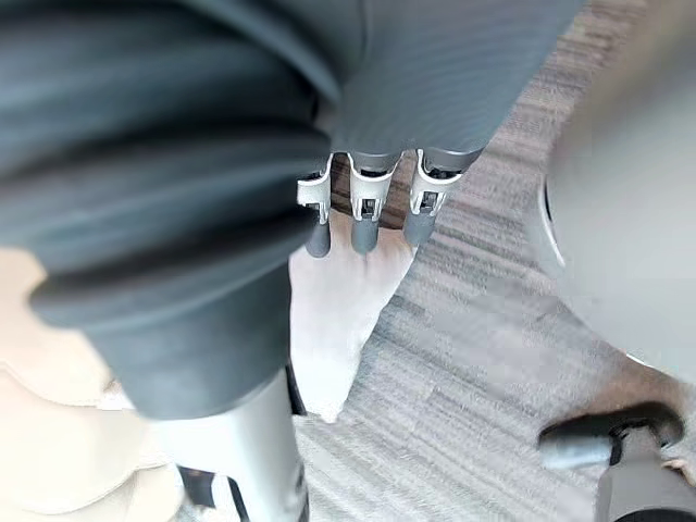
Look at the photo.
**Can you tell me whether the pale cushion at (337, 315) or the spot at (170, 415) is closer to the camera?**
the spot at (170, 415)

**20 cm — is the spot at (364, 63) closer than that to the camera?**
yes

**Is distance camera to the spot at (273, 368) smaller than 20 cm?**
yes

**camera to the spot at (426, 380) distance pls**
57.9 cm

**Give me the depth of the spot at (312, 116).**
6.3 cm

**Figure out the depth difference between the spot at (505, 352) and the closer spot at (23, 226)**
48.5 cm

